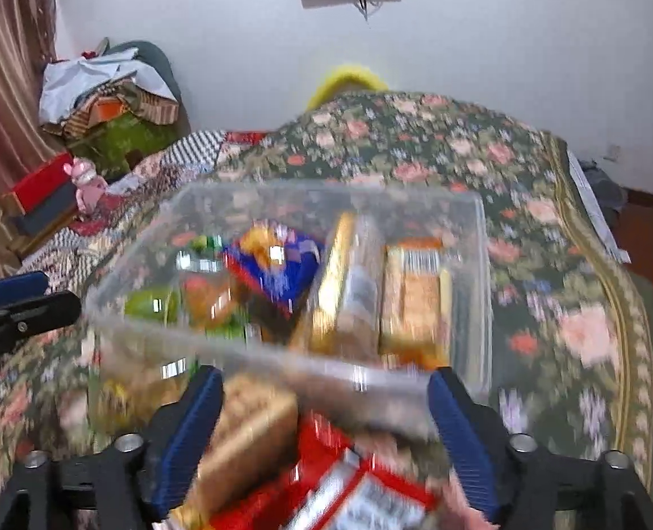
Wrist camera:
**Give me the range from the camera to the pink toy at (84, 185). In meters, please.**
About 0.920 m

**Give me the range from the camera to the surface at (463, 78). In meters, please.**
About 1.250 m

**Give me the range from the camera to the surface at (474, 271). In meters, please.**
About 0.195 m

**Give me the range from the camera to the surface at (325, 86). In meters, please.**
About 1.427 m

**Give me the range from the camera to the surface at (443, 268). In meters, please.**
About 0.227 m

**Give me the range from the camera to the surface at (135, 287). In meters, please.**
About 0.240 m

